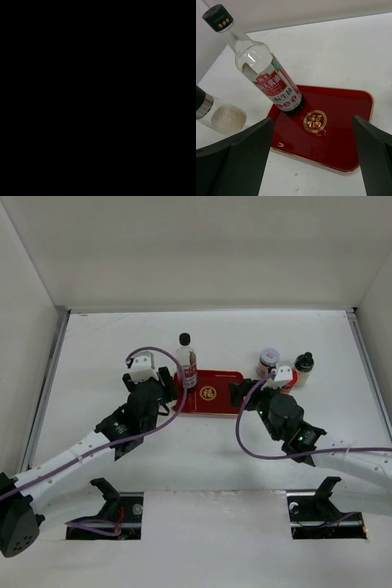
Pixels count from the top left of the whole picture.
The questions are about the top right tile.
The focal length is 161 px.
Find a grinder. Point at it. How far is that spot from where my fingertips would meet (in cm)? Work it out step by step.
Where the fingertips would meet: at (312, 120), depth ≈ 14.9 cm
Grinder: at (211, 112), depth ≈ 27.6 cm
Ahead = object depth - fingertip depth = 27.6 - 14.9 = 12.7 cm
Right of the fingertips ≈ -18.0 cm
Down from the fingertips ≈ 0.3 cm
Straight-line distance = sqrt(ahead^2 + right^2 + down^2) = sqrt(12.7^2 + (-18.0)^2 + 0.3^2) = 22.0 cm
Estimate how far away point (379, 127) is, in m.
0.310
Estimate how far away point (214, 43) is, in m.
0.736
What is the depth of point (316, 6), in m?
0.568
